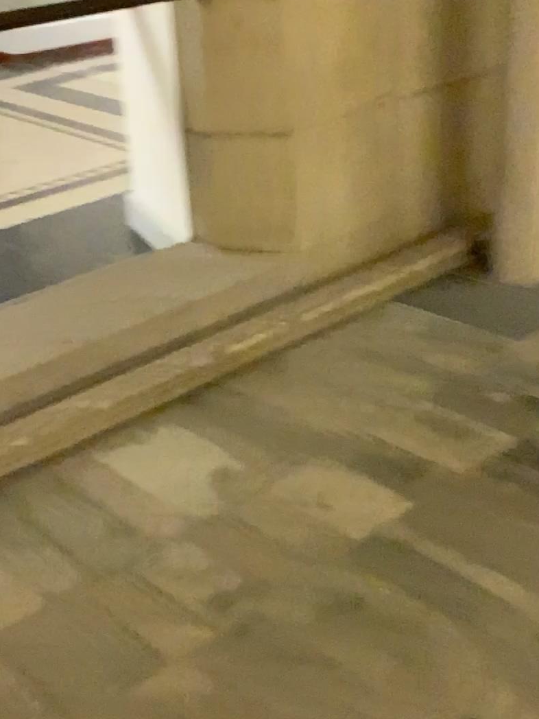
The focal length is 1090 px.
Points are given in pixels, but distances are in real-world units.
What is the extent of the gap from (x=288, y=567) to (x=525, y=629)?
49 centimetres

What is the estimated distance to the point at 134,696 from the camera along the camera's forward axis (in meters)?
1.92

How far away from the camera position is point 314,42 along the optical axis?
3.20 m

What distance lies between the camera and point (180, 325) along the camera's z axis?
315cm

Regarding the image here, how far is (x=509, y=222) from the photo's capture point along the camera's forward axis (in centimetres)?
340

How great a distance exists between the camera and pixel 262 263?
3.46m

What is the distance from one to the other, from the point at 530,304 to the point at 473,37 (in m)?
0.99

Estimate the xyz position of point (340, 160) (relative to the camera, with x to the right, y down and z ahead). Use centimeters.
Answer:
(22, -62, 343)

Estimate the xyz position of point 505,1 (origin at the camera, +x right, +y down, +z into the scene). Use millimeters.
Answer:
(773, -1176, 3574)

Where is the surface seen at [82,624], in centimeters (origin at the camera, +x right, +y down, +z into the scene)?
(-36, 51, 211)

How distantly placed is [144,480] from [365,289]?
1.16m

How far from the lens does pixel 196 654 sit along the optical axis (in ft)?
6.61

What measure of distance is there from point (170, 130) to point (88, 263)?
66 cm

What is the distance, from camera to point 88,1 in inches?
126

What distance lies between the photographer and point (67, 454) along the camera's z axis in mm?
2680

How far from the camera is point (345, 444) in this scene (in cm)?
267
